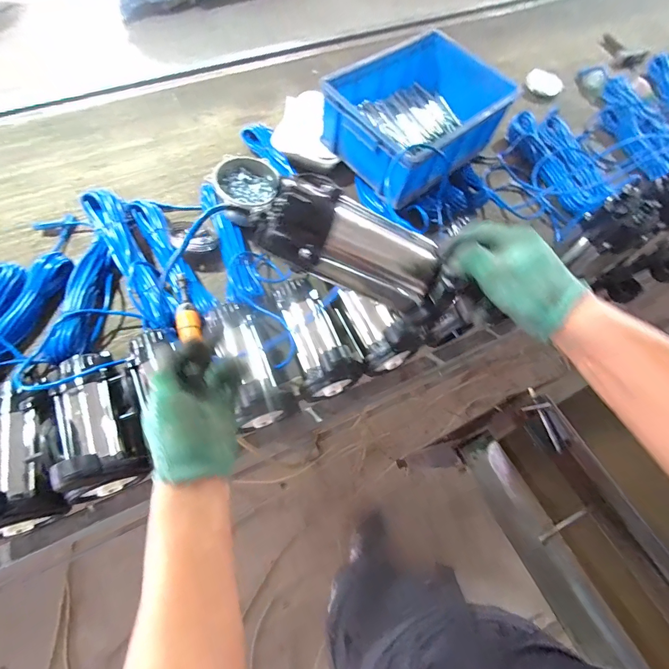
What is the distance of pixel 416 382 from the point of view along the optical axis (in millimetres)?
1380

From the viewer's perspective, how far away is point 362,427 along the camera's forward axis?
134.1 centimetres

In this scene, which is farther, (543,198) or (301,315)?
(543,198)

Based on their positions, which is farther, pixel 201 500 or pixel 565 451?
pixel 565 451

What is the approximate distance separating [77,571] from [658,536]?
1.735m

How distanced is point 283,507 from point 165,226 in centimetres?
107.4

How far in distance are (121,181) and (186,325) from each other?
1.767ft

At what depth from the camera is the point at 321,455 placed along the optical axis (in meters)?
1.342

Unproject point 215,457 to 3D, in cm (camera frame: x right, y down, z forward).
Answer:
(-11.8, 12.1, 33.3)

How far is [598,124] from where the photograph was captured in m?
1.081

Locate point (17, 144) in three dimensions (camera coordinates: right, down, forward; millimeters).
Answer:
(-882, -528, 939)

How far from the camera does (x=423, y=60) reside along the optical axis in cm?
91.9

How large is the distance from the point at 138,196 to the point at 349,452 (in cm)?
110.2

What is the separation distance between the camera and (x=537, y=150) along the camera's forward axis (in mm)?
941

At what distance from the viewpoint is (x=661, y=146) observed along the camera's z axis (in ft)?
3.125

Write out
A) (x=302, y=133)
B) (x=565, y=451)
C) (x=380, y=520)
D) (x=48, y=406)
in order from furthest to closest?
(x=380, y=520), (x=302, y=133), (x=565, y=451), (x=48, y=406)

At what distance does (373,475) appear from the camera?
52.27 inches

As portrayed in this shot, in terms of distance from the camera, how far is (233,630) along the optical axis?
30.7cm

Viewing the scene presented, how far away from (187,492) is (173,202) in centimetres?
78.4

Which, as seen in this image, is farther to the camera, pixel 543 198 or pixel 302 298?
pixel 543 198

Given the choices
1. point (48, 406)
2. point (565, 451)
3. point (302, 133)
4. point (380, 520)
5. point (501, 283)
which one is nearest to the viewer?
point (501, 283)

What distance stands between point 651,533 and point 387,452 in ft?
2.836

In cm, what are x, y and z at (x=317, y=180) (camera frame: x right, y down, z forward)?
(-3.9, -34.5, 75.2)
